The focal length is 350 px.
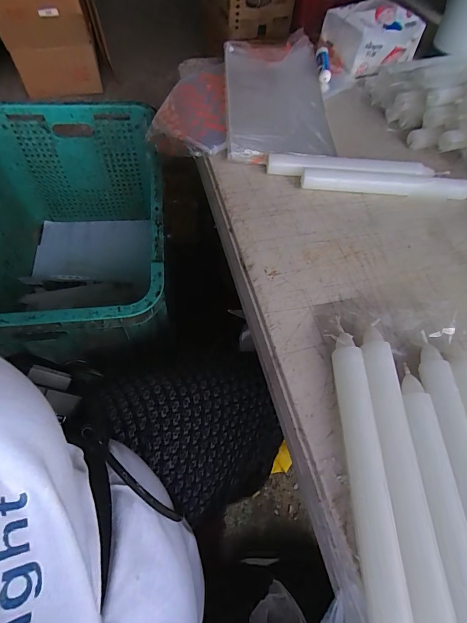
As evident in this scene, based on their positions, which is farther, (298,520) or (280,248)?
(298,520)

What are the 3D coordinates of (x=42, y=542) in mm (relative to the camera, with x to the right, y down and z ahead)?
(-77, 93, 141)

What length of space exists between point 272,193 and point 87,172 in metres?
0.626

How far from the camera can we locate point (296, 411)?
262mm

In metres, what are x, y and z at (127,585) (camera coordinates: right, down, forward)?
(-0.062, 0.161, 0.205)

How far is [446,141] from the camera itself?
0.407 m

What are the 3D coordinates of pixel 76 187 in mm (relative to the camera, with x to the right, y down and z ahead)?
(-386, -305, 860)

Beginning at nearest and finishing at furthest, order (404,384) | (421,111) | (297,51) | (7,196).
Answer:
1. (404,384)
2. (421,111)
3. (297,51)
4. (7,196)

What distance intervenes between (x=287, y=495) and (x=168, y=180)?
104.2 cm

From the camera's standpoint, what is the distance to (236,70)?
490 mm

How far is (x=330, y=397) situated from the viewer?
0.266 m

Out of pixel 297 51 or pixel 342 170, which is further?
pixel 297 51

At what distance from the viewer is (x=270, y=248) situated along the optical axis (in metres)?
0.344

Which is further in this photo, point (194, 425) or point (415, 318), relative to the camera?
point (194, 425)

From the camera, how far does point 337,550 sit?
224mm

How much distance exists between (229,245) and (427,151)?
294 mm

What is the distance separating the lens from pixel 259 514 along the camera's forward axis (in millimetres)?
875

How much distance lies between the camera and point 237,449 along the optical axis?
0.413 metres

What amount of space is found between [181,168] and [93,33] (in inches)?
48.37

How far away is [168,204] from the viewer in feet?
3.959

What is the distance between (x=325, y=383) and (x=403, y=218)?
22.2 centimetres

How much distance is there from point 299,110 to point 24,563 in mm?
509

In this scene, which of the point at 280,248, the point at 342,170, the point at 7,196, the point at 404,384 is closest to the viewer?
the point at 404,384
